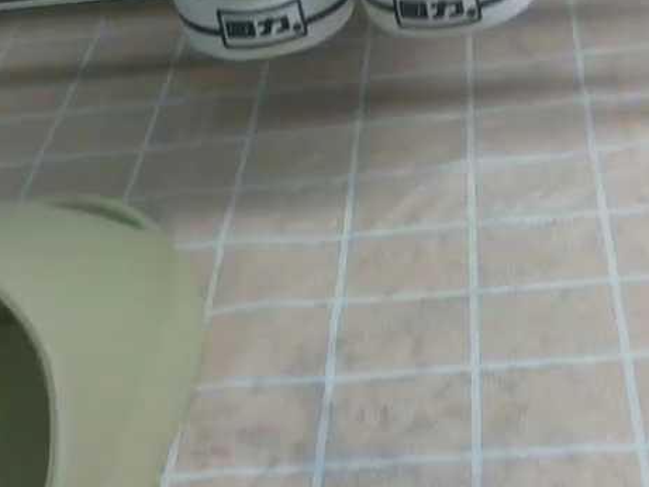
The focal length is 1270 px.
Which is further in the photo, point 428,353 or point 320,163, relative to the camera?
point 320,163

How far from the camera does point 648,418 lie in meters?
0.382

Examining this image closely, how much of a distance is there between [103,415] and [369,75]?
0.260 m

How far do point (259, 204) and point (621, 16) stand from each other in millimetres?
195

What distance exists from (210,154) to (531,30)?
0.160 m

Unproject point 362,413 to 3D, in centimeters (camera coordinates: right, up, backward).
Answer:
(1.2, -5.4, -40.8)

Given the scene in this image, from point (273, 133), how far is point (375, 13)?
106mm

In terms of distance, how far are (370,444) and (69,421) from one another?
0.095 meters

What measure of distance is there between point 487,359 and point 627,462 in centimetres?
6.3

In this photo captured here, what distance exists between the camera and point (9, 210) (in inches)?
16.96

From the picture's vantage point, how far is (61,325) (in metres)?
0.373

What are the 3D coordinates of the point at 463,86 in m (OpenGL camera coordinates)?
(0.061, 0.069, -0.558)

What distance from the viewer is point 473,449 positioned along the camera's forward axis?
386mm

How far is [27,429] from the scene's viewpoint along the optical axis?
1.351 ft

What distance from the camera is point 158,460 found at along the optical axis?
39.8cm

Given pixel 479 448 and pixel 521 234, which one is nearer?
pixel 479 448

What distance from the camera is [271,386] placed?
42.6cm

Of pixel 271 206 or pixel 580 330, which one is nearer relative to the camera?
pixel 580 330

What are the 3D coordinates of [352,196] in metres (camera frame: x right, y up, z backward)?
(0.011, 0.019, -0.507)

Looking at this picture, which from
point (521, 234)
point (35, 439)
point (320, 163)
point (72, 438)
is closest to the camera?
point (72, 438)

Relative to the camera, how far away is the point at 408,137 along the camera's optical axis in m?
0.532

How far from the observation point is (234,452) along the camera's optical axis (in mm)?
405

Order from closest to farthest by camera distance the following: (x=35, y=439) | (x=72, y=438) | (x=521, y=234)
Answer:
(x=72, y=438) < (x=35, y=439) < (x=521, y=234)
